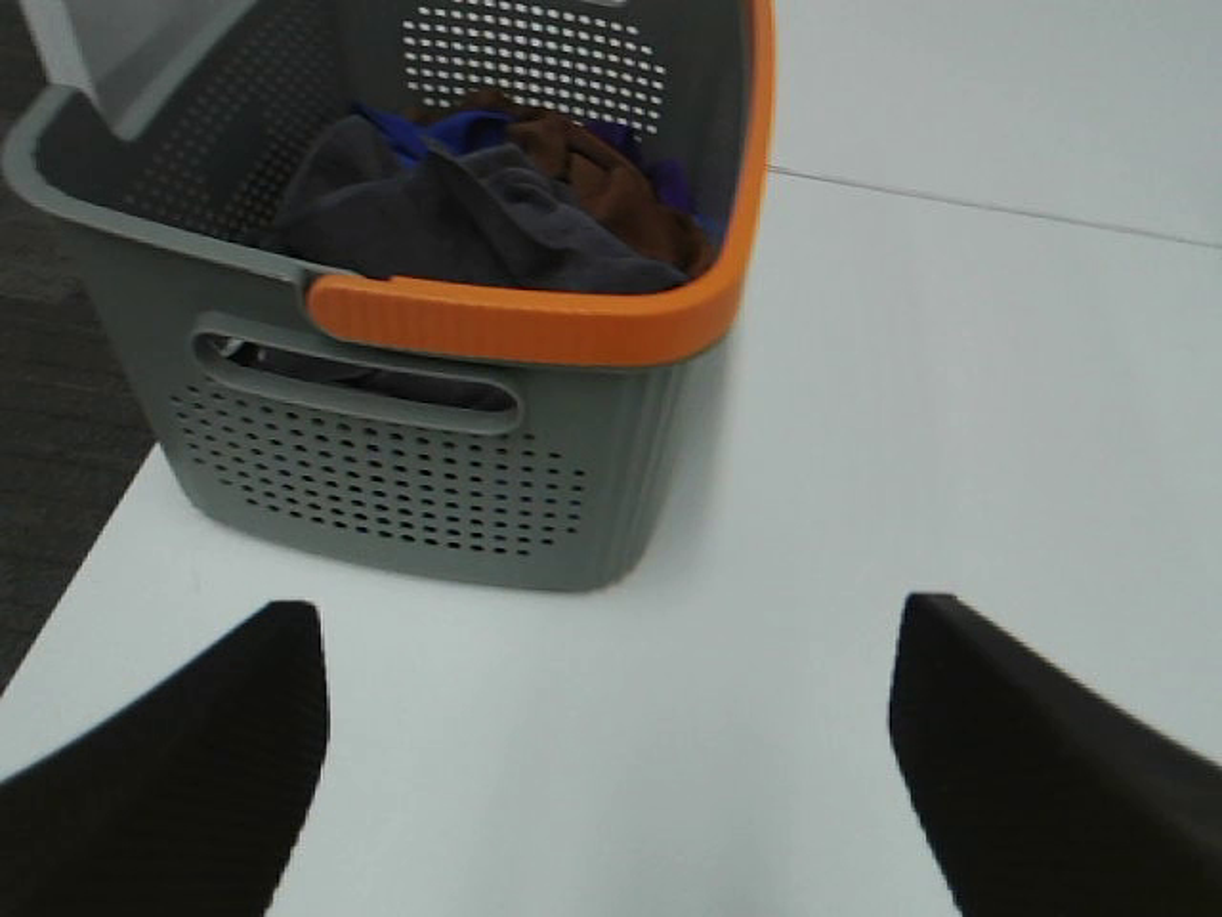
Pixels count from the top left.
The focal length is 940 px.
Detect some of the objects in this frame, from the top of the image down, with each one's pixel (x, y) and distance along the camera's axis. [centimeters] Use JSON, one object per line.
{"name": "blue cloth", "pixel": [464, 132], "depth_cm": 56.2}
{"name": "brown cloth", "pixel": [606, 184], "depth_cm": 55.8}
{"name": "dark gray cloth", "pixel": [487, 216], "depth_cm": 44.4}
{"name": "gray plastic laundry basket", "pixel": [562, 486], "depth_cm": 38.4}

